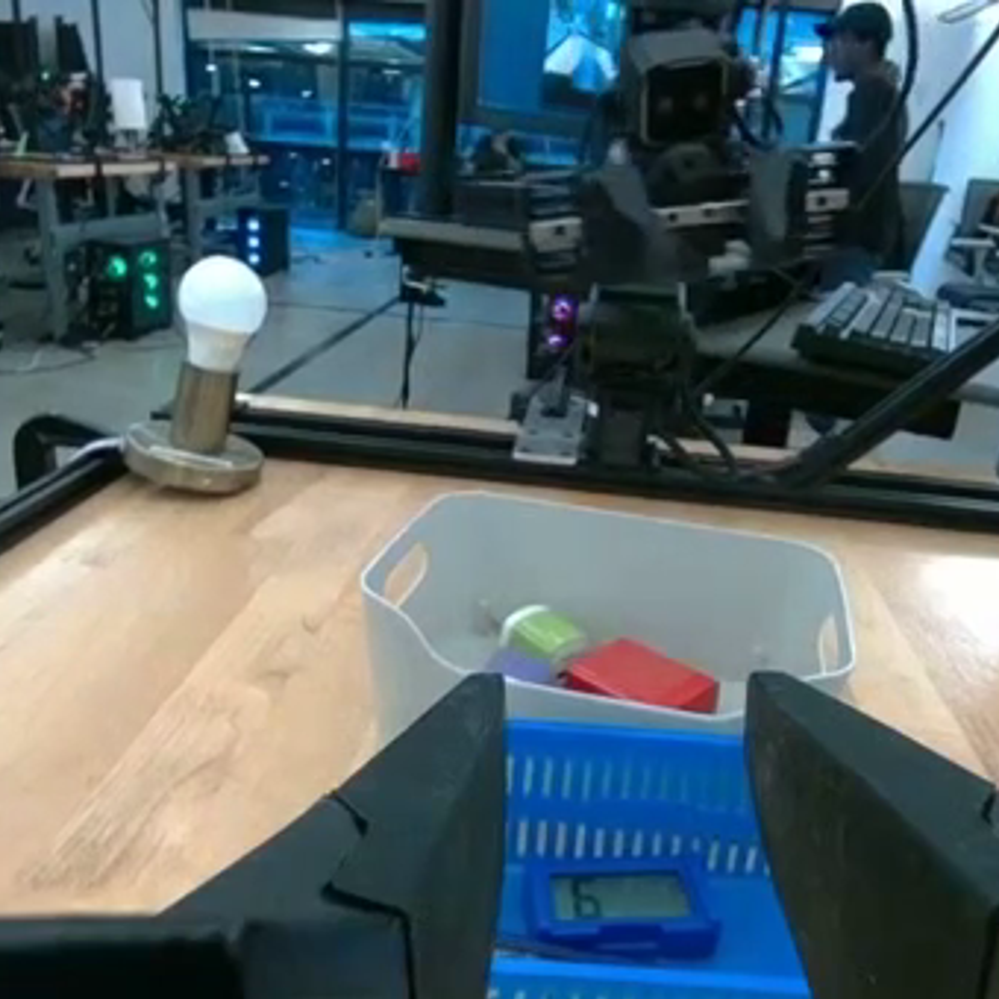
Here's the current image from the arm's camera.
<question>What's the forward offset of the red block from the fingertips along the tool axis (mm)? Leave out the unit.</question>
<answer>284</answer>
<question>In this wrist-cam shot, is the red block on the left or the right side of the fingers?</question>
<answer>right</answer>
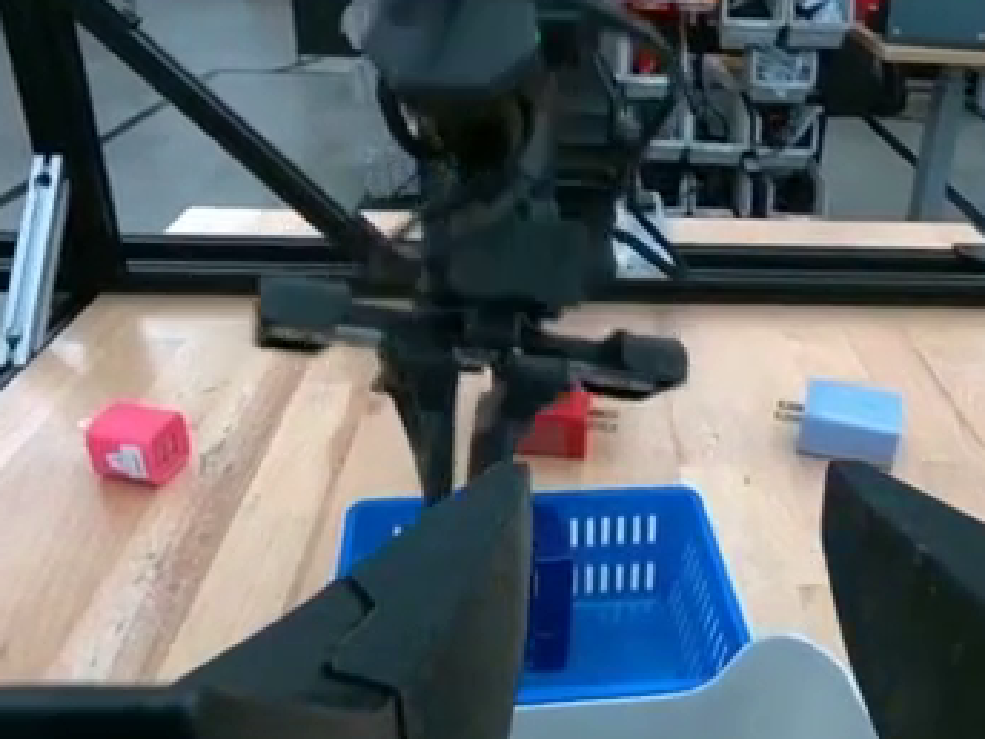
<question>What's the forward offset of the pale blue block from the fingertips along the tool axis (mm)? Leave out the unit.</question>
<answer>366</answer>
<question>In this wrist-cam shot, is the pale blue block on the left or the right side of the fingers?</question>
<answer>right</answer>
